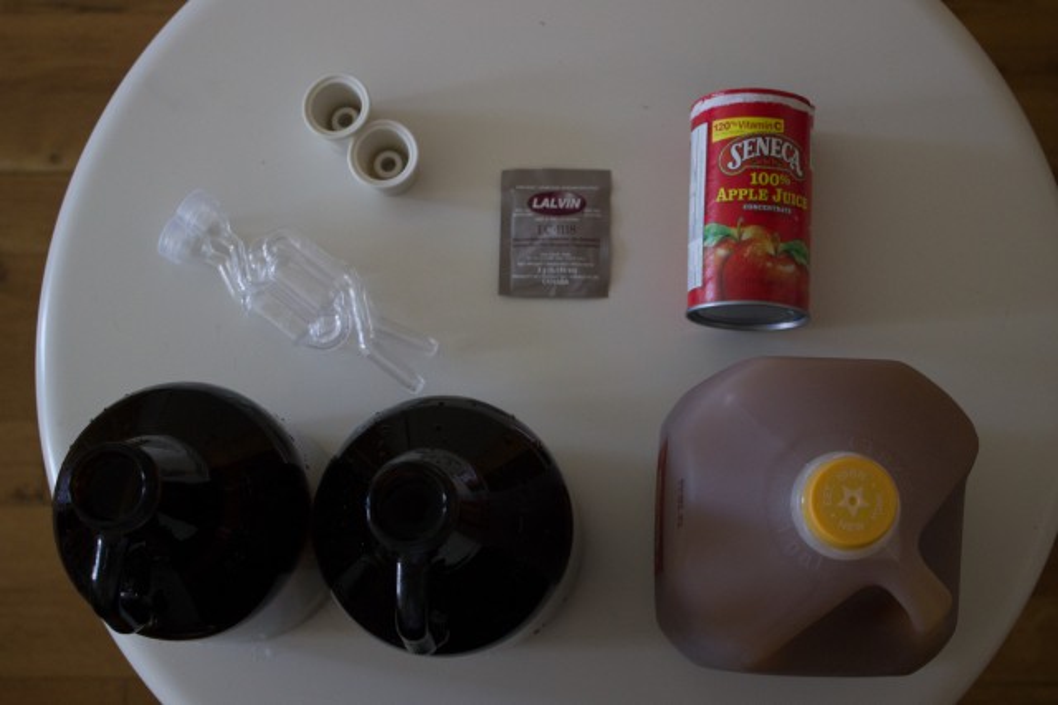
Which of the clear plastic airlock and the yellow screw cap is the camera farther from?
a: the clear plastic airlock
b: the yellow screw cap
a
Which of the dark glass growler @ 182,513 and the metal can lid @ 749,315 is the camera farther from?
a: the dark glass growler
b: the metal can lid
b
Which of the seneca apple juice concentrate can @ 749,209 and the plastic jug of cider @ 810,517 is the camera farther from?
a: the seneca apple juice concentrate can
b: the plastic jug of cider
a
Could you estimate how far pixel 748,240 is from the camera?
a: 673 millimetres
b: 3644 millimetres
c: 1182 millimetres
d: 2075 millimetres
a
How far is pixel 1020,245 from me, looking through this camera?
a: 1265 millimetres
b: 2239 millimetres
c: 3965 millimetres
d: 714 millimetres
d
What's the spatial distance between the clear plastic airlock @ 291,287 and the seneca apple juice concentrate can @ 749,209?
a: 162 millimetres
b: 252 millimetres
b
